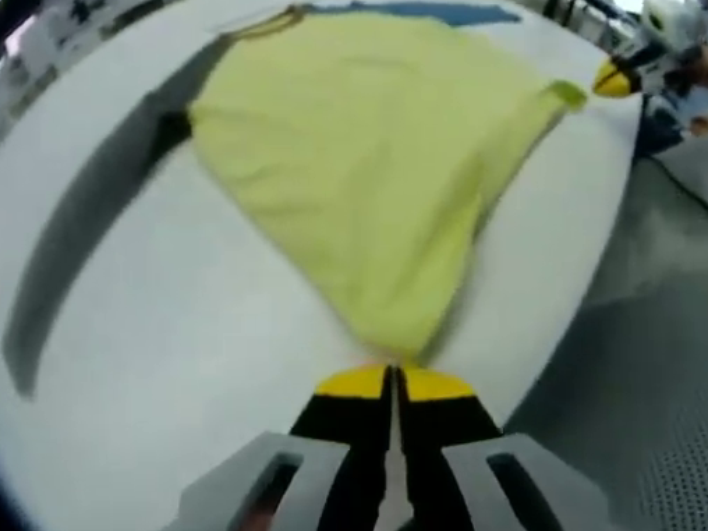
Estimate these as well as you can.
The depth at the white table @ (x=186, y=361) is 13.3 centimetres.
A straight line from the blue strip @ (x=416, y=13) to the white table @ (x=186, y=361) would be 51.7 centimetres long.
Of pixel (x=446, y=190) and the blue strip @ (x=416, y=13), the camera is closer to pixel (x=446, y=190).
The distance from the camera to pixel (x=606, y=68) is 18.8 centimetres.
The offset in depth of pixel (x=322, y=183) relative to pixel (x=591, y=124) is -5.1 centimetres.
